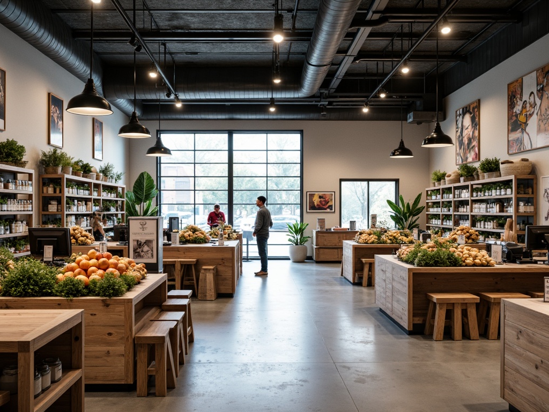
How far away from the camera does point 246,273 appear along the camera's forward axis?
34.0ft

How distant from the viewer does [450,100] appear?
11588 mm

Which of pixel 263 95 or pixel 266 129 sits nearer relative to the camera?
pixel 263 95

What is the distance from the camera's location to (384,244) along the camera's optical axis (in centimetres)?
883

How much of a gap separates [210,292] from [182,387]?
11.8 feet

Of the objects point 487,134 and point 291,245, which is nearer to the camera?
point 487,134

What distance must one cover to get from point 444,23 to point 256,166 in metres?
7.49

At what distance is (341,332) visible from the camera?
527 cm

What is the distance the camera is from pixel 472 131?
10172 millimetres

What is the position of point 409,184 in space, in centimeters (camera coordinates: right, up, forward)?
(410, 64, 1326)

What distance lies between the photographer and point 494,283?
214 inches

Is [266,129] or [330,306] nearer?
[330,306]

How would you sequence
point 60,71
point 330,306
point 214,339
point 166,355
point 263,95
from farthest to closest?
1. point 263,95
2. point 60,71
3. point 330,306
4. point 214,339
5. point 166,355

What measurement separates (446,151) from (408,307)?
789 centimetres

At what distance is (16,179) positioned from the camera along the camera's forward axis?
6.58 metres

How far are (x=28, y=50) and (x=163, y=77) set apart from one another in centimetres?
242

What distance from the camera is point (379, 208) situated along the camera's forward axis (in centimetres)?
1340

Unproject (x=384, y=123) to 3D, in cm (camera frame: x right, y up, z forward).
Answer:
(332, 251, 1320)

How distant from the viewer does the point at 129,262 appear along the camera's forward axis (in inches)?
157

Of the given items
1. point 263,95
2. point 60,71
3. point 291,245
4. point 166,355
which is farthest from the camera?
point 291,245

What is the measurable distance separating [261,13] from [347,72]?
4151 mm

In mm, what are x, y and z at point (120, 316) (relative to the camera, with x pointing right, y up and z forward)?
(-1202, -861, 3369)

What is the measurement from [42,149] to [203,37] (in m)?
3.52
